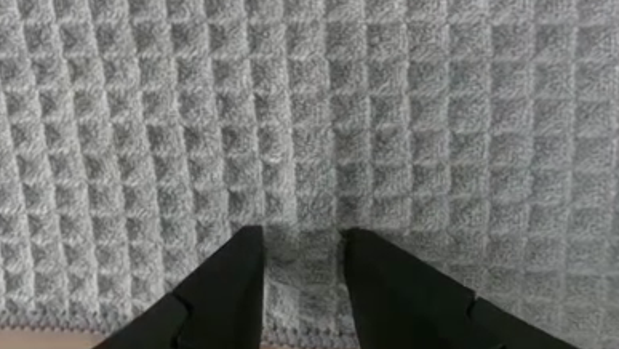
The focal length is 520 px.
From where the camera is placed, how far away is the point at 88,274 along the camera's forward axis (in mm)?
112

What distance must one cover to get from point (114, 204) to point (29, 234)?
0.070 feet

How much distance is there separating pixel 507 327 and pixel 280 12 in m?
0.067

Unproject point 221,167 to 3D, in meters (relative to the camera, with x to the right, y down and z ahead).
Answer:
(-0.018, -0.002, 0.107)

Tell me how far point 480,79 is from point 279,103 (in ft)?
0.128

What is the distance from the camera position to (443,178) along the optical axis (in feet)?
0.350

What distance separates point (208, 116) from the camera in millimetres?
104

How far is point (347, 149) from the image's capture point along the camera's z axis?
106 millimetres

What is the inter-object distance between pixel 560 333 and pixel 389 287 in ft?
0.176

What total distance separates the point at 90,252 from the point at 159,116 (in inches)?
1.36

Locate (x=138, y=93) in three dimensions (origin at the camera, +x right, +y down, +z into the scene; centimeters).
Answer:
(-3.5, -1.7, 10.3)

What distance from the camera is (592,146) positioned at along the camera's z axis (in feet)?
0.343

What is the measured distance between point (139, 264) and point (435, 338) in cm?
6.9

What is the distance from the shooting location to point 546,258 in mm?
110

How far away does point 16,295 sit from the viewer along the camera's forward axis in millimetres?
113

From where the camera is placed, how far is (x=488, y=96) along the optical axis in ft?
0.337

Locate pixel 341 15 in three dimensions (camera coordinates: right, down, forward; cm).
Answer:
(0.6, -3.0, 10.0)

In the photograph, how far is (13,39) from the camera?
0.330 feet
